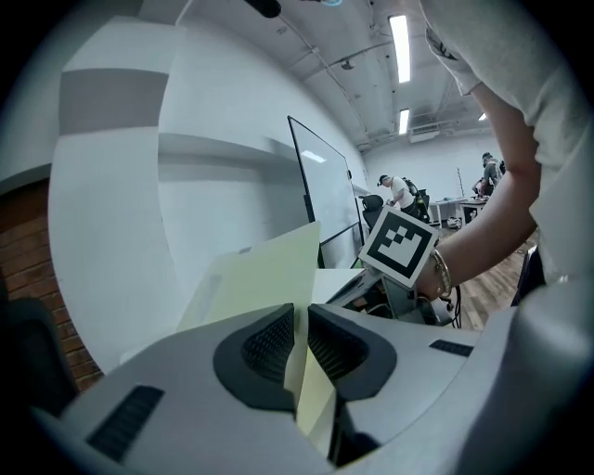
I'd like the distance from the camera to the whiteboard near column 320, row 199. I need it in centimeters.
It's roughly 92.4 cm from the lens.
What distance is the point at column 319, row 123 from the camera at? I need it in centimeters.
162.5 cm, roughly.
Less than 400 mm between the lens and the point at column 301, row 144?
No
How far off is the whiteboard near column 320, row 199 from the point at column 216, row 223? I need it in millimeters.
About 654 mm apart.
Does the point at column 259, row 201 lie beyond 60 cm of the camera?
Yes
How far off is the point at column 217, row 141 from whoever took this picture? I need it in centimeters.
It's 54.3 cm away.
